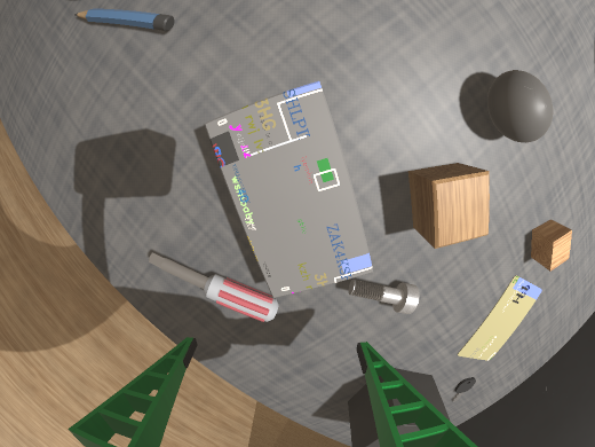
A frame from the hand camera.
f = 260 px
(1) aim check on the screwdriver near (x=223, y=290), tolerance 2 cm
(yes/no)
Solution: no
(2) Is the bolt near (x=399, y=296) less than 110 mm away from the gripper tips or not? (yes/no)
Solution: yes
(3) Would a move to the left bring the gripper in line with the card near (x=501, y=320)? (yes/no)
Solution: no
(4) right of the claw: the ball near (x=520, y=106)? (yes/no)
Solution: yes
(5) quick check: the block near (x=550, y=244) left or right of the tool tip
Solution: right
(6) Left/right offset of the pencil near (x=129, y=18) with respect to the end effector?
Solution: 0.089 m left
